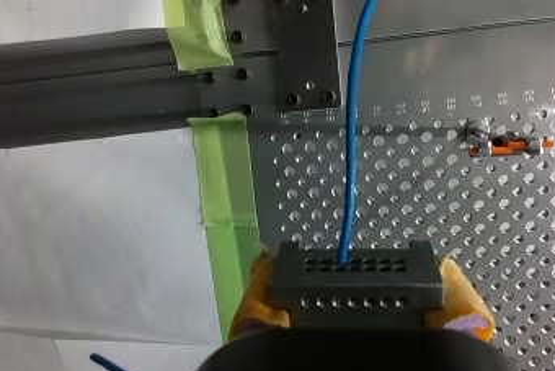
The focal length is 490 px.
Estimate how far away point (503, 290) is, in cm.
42.1
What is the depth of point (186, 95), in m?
0.43
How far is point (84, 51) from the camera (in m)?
0.44
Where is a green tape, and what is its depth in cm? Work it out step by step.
Pixel: (193, 20)
Edge pixels: (170, 37), (224, 28)
Size in pixels = √((224 − 170)² + (37 − 28)²) = 55 px
Real size ≈ 4.8 cm
Distance = focal length × real size / size in pixels = 490 × 4.8 / 55 = 42.8 cm
